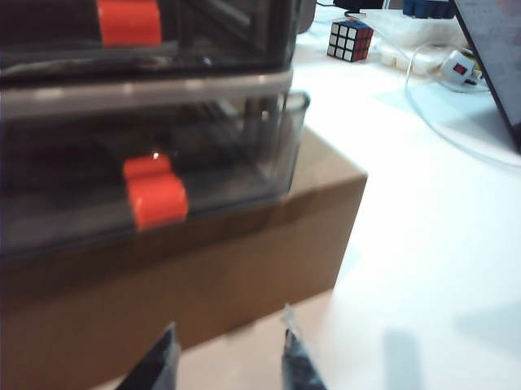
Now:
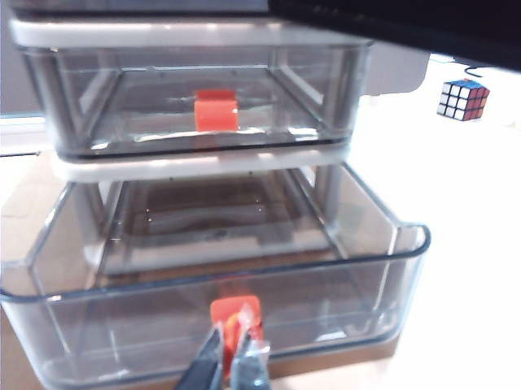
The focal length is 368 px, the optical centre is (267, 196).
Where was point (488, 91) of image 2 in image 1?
[372, 31]
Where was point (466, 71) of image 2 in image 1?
[347, 14]
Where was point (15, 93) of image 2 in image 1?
out of view
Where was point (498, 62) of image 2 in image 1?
moved
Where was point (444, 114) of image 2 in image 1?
[334, 55]
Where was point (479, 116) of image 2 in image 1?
[364, 57]
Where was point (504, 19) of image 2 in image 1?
moved
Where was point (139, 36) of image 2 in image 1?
out of view
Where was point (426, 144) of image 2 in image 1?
[322, 85]
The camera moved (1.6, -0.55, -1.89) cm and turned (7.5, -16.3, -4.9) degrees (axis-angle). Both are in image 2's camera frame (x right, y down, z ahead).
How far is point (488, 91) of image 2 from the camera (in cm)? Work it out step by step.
Same point in image 1: (372, 31)
Lens distortion: small
Without the rotation = (372, 31) rotated by (-7.5, 16.3, 4.9) degrees = (504, 83)
Parallax in x = 504 - 488 = 16 px
Pixels from centre = 504 - 267 = 237 px
Depth = (focal length * move right - pixels from centre * move ahead) / parallax = (368 * 1.6 - 237 * (-1.89)) / 16 = (588.8 - (-447.93)) / 16 = 1036.73 / 16 = 64.8 cm
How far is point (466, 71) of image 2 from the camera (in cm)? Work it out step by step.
Same point in image 1: (347, 14)
Lens distortion: small
Without the rotation = (347, 14) rotated by (-7.5, 16.3, 4.9) degrees = (474, 66)
Parallax in x = 474 - 466 = 8 px, too small to triangulate
Depth by eye: about 98.8 cm
